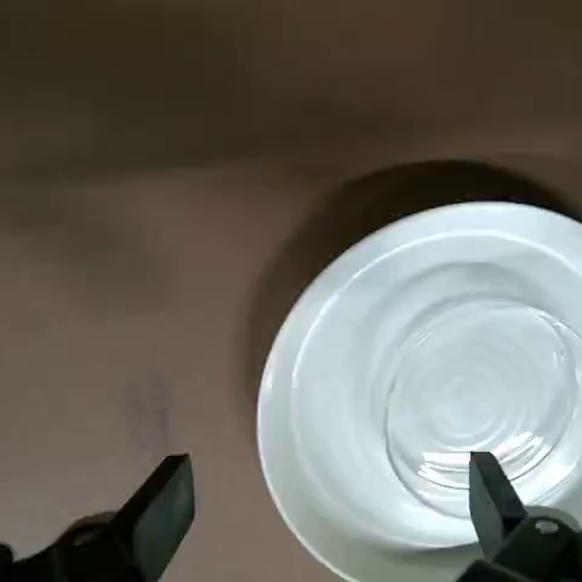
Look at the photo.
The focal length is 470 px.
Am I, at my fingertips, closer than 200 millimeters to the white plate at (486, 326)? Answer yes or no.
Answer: Yes
